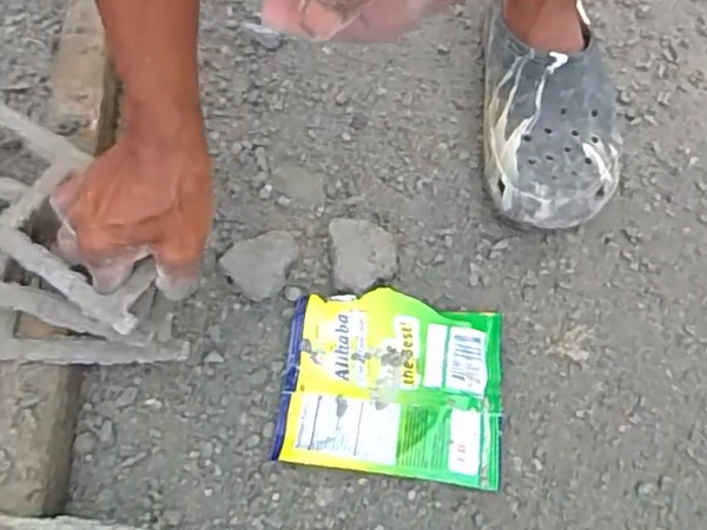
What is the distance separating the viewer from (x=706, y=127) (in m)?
0.64

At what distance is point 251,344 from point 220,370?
0.03 m

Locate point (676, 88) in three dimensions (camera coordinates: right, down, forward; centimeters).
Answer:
(29.8, -16.2, 65.9)

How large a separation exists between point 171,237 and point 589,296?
0.34 metres

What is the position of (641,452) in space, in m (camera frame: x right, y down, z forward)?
(0.214, 0.138, 0.549)

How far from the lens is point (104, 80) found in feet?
2.03

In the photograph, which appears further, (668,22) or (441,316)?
(668,22)

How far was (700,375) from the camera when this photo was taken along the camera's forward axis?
56.7 centimetres

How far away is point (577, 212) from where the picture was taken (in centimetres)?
57.7

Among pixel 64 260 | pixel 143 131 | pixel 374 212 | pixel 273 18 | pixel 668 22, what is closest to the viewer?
pixel 273 18

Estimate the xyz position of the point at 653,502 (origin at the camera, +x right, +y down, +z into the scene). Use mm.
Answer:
(216, 170, 537)

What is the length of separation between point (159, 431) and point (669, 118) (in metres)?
0.51

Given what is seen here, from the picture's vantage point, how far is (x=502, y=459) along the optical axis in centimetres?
54.5

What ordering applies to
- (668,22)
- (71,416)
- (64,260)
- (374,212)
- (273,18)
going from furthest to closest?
(668,22), (374,212), (71,416), (64,260), (273,18)

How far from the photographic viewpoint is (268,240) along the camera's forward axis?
22.98 inches

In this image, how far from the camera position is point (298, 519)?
532mm

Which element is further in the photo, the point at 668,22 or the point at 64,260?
the point at 668,22

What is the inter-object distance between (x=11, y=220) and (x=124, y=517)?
0.22 metres

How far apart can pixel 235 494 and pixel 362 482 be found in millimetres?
91

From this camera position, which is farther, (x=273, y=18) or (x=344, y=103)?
(x=344, y=103)

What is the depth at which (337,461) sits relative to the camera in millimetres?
531

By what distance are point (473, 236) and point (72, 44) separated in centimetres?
37.9

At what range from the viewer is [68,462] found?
1.774ft
